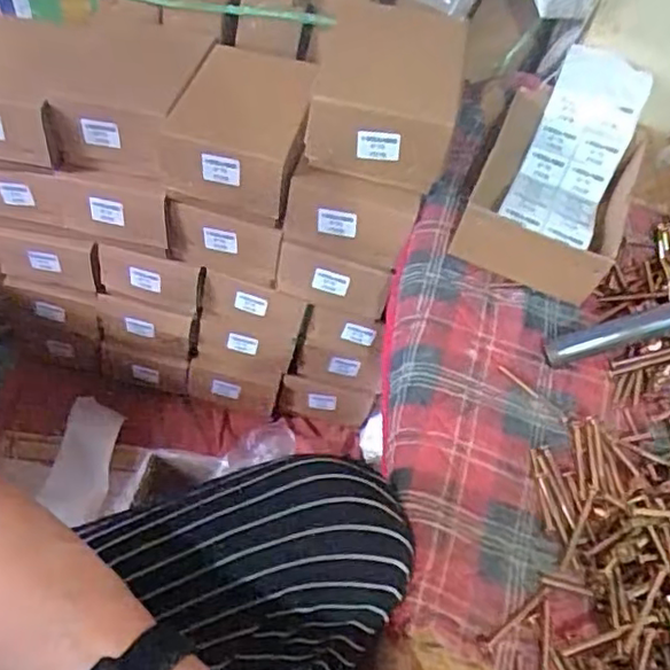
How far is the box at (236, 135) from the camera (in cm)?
74.9
